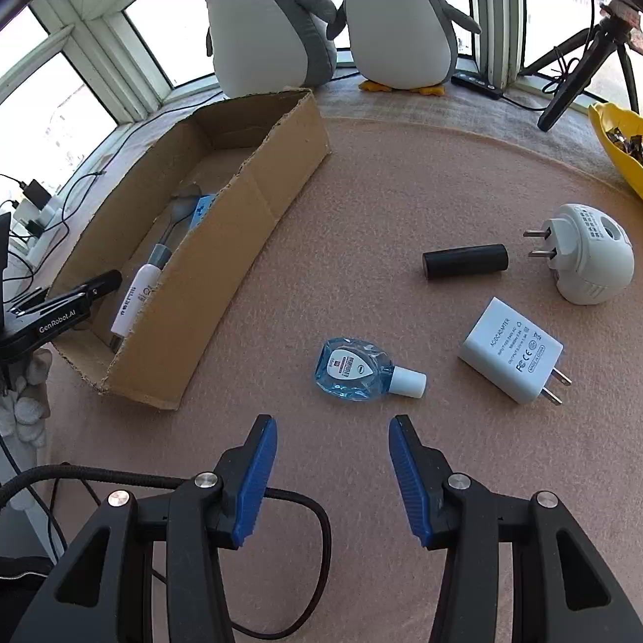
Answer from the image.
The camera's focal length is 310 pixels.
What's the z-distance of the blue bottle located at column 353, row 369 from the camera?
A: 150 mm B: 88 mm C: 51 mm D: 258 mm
A: 150 mm
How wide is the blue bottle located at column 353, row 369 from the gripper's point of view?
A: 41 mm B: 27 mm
B: 27 mm
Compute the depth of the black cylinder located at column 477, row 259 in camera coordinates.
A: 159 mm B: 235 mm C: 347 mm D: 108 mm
A: 159 mm
